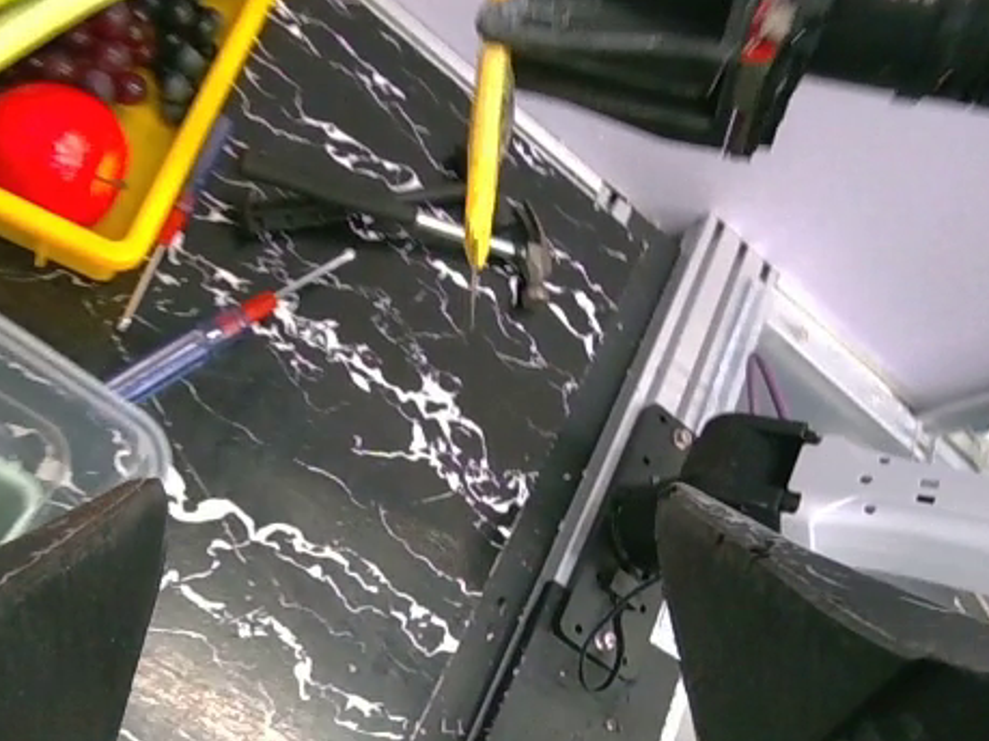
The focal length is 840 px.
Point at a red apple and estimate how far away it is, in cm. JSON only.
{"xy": [48, 143], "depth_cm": 42.8}
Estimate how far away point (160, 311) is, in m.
0.502
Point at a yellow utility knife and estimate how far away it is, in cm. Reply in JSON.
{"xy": [492, 104], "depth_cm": 28.1}
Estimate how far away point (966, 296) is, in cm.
70.3
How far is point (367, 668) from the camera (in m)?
0.493
